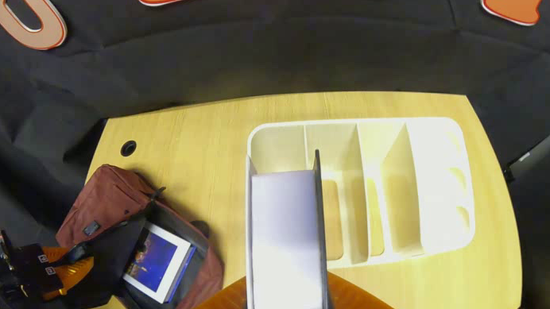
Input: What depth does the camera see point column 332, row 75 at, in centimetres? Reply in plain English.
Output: The distance between the lens and point column 332, row 75 is 52.3 centimetres.
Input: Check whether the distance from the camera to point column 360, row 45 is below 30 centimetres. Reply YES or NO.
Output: NO
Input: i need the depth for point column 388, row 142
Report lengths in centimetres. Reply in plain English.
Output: From where the picture was taken, point column 388, row 142 is about 42.3 centimetres away.
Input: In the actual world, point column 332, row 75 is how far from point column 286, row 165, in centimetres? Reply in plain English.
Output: Measured point to point, point column 332, row 75 and point column 286, row 165 are 24.4 centimetres apart.
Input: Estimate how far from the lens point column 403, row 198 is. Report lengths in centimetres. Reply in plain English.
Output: Seen from the camera, point column 403, row 198 lies at a depth of 38.9 centimetres.
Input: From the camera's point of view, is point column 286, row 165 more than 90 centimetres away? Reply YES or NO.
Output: NO
